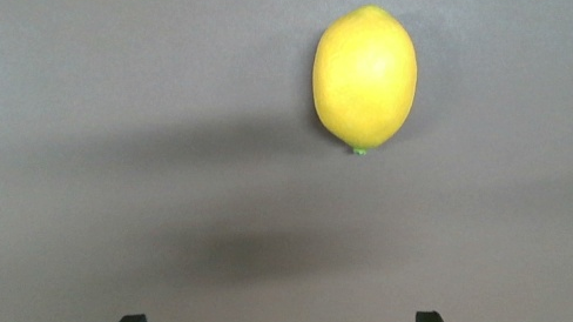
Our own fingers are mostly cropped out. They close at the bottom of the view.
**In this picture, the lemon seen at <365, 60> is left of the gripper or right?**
Right.

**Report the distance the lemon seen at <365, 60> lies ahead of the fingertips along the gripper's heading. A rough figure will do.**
Approx. 10 cm.

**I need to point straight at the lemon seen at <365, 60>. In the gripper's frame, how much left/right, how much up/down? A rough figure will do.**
4 cm to the right / 10 cm up.

